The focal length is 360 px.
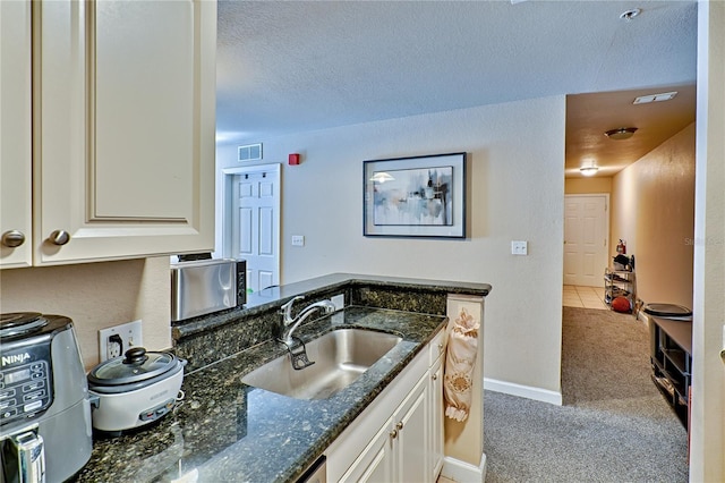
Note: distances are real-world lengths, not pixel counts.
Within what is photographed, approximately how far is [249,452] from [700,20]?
235 cm

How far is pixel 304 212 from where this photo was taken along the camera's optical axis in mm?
3945

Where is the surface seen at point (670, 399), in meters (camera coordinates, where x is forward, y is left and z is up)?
(2.75, -2.33, -1.20)

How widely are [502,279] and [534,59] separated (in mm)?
1628

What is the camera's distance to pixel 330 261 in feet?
12.5

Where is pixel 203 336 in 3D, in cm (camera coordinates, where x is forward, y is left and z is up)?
(126, 55, -33)

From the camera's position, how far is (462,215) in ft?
10.1

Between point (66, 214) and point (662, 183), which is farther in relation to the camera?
point (662, 183)

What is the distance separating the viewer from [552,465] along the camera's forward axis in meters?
2.06

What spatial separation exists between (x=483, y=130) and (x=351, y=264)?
174 cm

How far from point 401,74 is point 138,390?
2280 mm

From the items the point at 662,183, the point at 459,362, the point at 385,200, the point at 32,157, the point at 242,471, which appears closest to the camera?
the point at 32,157

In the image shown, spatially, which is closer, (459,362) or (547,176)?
(459,362)

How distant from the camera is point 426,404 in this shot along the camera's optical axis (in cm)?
161

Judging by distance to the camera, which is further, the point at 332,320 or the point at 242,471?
the point at 332,320

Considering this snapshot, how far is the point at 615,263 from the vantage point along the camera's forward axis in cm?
621

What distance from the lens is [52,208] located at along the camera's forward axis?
2.05 ft

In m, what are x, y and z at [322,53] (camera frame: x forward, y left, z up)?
(2.14, 0.24, 1.11)

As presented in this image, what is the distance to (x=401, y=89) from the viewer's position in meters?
2.66

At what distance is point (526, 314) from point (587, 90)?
5.73 ft

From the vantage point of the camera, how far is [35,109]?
0.60 metres

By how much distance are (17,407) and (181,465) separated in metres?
0.31

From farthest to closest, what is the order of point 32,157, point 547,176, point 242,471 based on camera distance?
point 547,176
point 242,471
point 32,157
